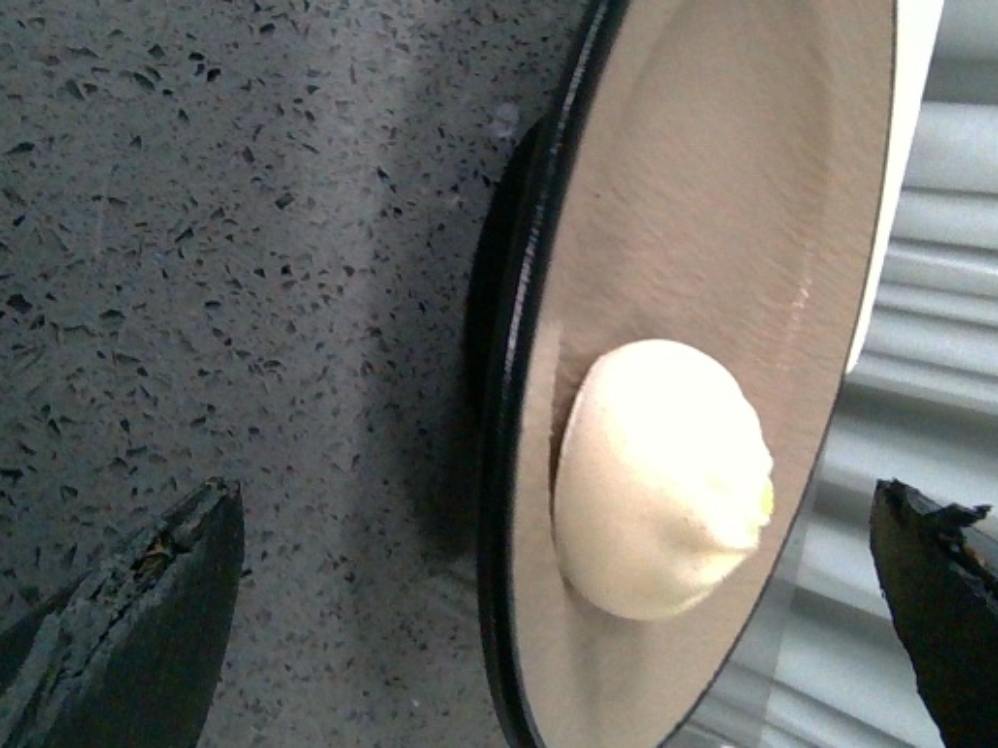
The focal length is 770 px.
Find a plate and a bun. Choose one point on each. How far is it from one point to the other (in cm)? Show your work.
Plate: pixel (712, 150), depth ≈ 20.5 cm
Bun: pixel (665, 477), depth ≈ 14.0 cm
Offset across the image ≈ 8.0 cm
Depth offset = 20.5 − 14.0 = 6.5 cm
Distance = √(offset across the image² + depth offset²) = √(8.0² + 6.5²) = 10.3 cm
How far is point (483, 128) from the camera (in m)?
0.158
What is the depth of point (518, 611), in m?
0.115
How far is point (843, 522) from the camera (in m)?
0.632
